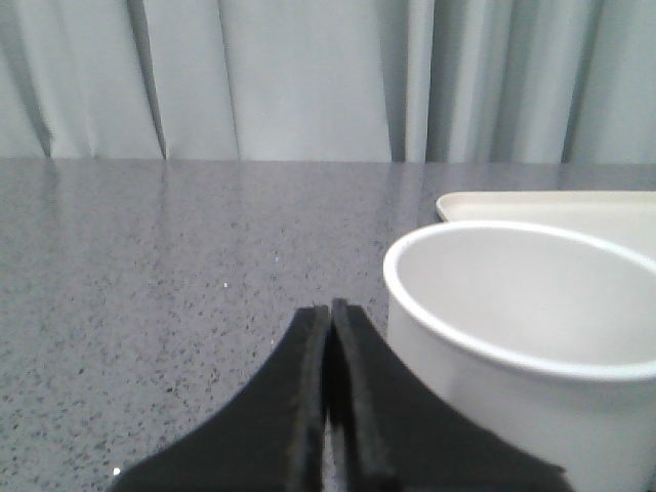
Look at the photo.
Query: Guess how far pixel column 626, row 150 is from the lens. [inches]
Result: About 24.8in from the camera.
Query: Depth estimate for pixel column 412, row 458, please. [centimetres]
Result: Somewhere near 5.6cm.
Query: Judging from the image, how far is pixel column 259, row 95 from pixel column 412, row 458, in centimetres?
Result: Straight line: 55.2cm.
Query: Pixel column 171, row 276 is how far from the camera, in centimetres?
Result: Depth: 33.5cm.
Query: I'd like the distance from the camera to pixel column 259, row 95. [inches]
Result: Roughly 22.6in from the viewpoint.
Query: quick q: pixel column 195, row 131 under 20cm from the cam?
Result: no
